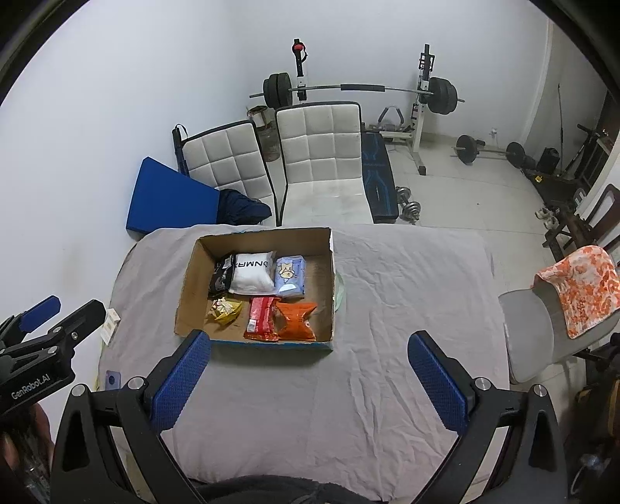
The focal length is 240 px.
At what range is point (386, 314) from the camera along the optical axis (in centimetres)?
53.0

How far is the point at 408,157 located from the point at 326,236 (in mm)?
1918

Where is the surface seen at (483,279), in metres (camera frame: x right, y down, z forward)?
(0.488, 0.043, 0.527)

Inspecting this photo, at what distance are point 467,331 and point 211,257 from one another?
0.701 m

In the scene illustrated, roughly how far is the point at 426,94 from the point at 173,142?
6.010 feet

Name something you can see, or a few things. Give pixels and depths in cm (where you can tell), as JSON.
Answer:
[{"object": "open cardboard box", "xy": [190, 279], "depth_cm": 52.9}, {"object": "orange cloth", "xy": [580, 287]}, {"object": "grey-sheeted table", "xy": [407, 279], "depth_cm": 56.4}]

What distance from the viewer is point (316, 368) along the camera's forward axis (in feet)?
1.583

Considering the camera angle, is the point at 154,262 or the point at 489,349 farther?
the point at 154,262

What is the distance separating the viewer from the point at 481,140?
1.884m

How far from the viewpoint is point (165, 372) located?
75mm

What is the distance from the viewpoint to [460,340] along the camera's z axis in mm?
464

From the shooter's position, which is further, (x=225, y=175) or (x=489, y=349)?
(x=225, y=175)

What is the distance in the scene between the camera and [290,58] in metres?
1.423

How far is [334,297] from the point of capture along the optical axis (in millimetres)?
454

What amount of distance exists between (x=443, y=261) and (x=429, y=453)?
0.485 meters

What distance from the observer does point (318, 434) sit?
16.01 inches

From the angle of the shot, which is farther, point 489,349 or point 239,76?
point 239,76

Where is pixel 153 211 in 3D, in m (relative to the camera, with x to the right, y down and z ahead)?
(-0.592, -0.204, 0.766)
